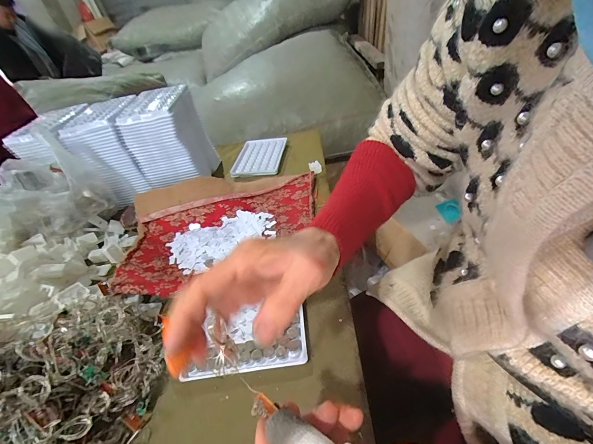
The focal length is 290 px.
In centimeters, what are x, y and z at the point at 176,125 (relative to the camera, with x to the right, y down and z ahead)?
(-18.6, -15.0, 45.5)

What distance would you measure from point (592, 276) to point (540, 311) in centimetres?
3.3

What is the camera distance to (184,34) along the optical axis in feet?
6.72

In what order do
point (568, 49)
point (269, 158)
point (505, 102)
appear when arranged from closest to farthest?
1. point (568, 49)
2. point (505, 102)
3. point (269, 158)

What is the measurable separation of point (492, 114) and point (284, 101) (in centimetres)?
130.2

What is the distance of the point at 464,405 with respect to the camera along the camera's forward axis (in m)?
0.27

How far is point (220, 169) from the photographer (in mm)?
605

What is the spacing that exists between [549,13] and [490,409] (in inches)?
11.45

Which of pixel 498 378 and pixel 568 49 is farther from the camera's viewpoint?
pixel 498 378

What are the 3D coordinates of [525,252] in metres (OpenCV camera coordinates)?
(0.111, 0.015, 0.142)

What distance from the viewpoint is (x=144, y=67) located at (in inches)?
64.41

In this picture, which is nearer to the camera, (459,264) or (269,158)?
(459,264)

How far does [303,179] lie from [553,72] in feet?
1.17

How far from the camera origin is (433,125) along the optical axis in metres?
0.28

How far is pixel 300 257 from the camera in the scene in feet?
0.66

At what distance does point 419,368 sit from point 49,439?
0.36 metres

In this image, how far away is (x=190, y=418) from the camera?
0.27 metres

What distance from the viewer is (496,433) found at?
250 millimetres

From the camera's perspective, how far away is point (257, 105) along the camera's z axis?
136.9cm

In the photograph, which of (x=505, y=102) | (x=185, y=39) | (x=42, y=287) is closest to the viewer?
(x=505, y=102)

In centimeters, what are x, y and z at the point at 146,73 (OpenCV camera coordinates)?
(-83.5, -82.7, 163.5)

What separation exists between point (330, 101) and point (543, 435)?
1.42 m
